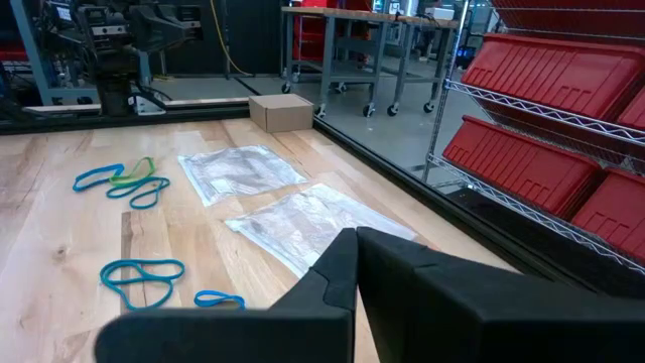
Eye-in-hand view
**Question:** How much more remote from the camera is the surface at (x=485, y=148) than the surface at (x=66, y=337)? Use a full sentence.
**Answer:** Measured from the camera, the surface at (x=485, y=148) sits behind the surface at (x=66, y=337) by 111.1cm.

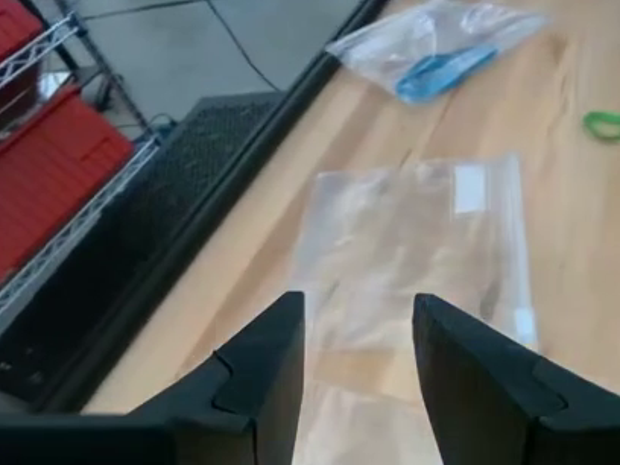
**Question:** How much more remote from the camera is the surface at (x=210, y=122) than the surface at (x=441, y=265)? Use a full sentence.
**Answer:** Measured from the camera, the surface at (x=210, y=122) sits behind the surface at (x=441, y=265) by 57.0cm.

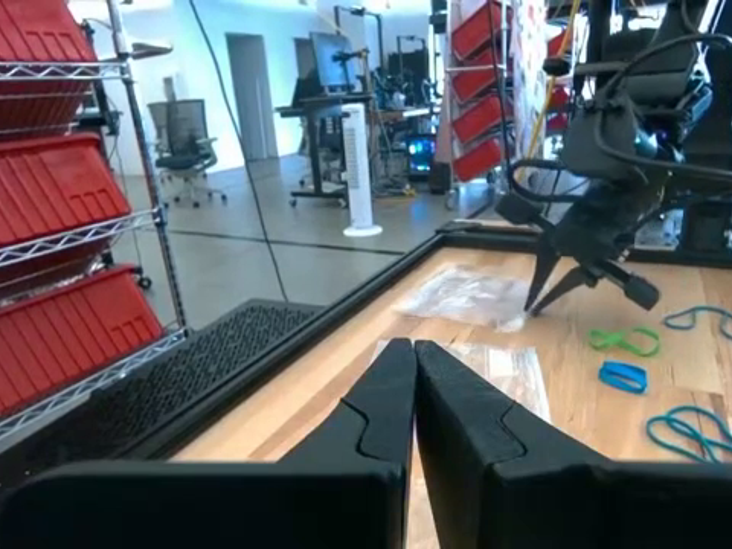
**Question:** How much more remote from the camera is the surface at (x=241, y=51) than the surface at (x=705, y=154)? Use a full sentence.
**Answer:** Measured from the camera, the surface at (x=241, y=51) sits behind the surface at (x=705, y=154) by 467.2cm.

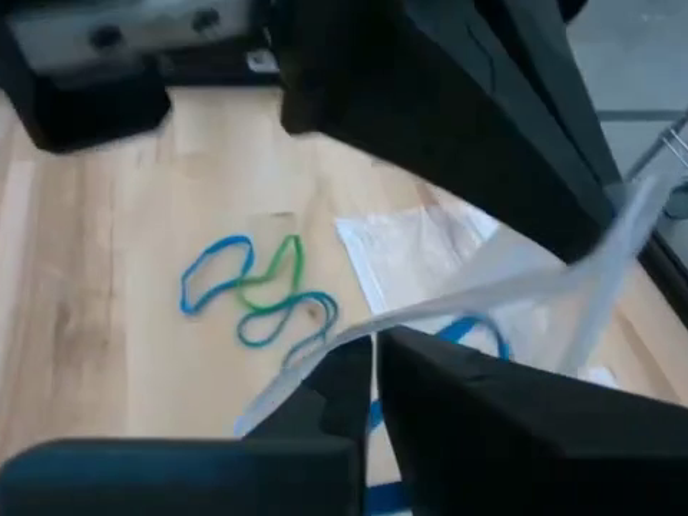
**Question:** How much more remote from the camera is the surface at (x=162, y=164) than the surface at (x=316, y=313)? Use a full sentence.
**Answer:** Measured from the camera, the surface at (x=162, y=164) sits behind the surface at (x=316, y=313) by 5.5cm.

